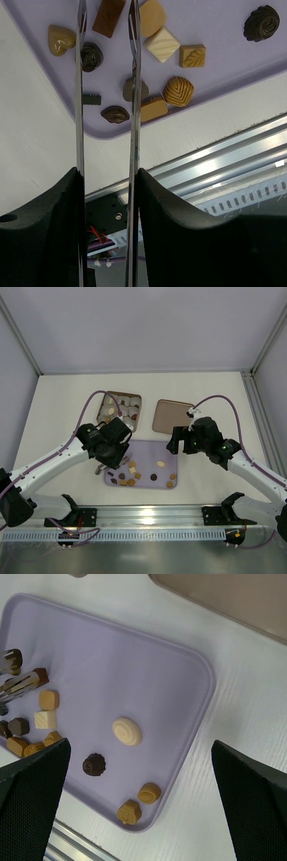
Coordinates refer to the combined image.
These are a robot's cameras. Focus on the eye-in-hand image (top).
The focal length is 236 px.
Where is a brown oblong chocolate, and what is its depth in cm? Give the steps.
Position in the image: (108, 15)
Edge pixels: (98, 11), (118, 19)
Size in the image = sqrt((118 - 98)^2 + (19 - 11)^2) = 22 px
Physical size: about 2.0 cm
Distance = focal length * physical size / size in the image = 236 * 2.0 / 22 = 21.5 cm
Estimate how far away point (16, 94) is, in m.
0.267
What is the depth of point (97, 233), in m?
0.382
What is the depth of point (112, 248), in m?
0.409
